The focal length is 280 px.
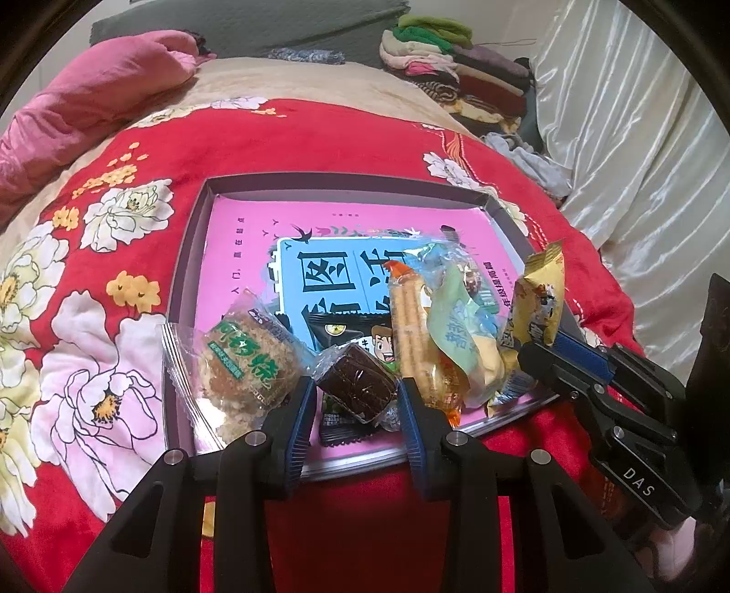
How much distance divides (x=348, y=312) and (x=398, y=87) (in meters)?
1.063

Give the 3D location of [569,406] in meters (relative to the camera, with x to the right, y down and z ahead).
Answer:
(0.172, 0.077, 0.174)

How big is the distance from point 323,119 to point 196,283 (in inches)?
14.91

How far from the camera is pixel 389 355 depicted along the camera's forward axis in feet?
0.480

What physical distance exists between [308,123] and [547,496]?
489 mm

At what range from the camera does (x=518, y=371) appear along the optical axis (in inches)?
5.64

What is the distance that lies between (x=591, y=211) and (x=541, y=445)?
4.724 feet

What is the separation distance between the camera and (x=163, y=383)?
0.107 m

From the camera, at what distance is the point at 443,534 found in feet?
0.390

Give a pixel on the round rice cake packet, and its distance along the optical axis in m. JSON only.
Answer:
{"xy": [244, 365], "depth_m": 0.110}

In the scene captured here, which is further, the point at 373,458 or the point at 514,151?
the point at 514,151

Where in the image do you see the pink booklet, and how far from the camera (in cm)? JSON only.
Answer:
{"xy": [256, 237], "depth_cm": 20.4}

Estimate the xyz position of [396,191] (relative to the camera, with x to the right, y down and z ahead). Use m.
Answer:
(0.037, -0.121, 0.262)

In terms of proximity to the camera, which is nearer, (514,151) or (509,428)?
(509,428)

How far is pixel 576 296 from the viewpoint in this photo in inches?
10.06

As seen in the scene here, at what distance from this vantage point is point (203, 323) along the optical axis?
0.157 meters

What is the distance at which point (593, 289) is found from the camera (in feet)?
0.901

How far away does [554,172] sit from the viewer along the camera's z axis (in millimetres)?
1025

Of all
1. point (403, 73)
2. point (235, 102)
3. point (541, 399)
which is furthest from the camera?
point (403, 73)
